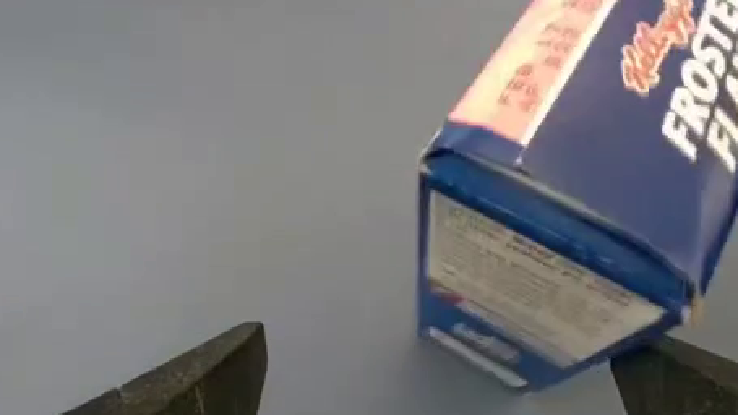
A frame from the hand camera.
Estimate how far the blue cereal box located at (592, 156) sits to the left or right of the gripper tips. 1.7 cm right
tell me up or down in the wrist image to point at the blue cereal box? up
